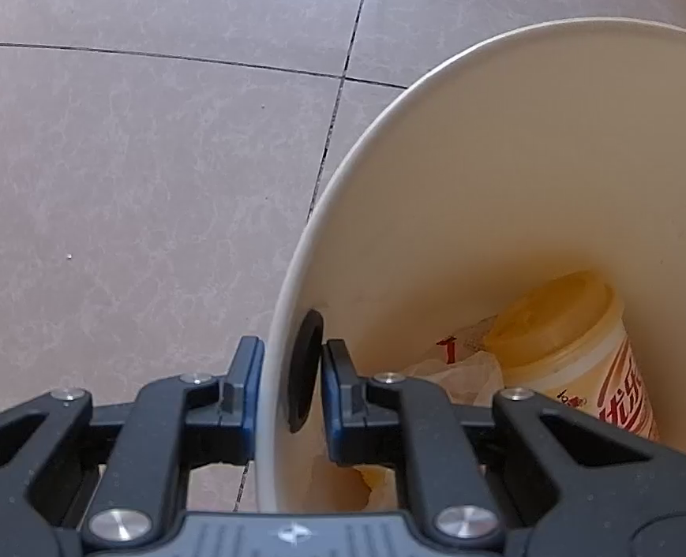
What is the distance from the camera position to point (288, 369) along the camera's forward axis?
0.123m

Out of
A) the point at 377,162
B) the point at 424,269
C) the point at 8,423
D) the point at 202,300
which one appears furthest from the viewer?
the point at 202,300

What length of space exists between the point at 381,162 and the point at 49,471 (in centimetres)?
11.0

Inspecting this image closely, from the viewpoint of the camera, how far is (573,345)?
26.9cm

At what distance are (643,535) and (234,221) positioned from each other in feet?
1.264

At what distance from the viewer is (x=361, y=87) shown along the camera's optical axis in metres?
0.466

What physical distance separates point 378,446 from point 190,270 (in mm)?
328

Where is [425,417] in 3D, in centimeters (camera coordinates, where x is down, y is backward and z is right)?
(2.2, -9.1, 1.3)

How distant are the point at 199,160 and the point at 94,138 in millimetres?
98

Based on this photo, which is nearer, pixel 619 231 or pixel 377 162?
pixel 377 162

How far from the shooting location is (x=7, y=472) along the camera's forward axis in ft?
0.224

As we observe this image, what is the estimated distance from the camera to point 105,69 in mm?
474

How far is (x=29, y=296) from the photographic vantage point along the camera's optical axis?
0.396 meters

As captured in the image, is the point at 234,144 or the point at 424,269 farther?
the point at 234,144

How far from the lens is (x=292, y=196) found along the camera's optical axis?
0.428 m

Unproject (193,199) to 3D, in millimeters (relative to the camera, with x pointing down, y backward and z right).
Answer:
(-58, -426, -111)

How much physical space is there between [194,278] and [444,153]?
267 mm

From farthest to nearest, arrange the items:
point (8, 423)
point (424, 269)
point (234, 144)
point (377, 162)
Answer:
1. point (234, 144)
2. point (424, 269)
3. point (377, 162)
4. point (8, 423)

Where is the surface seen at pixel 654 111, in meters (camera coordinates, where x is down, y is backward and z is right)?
(-0.056, -0.184, 0.114)

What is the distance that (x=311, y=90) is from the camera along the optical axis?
46.4 centimetres

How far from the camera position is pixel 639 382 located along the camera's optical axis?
27.6 cm

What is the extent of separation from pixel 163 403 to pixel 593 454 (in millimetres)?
69

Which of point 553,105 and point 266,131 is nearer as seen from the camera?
point 553,105
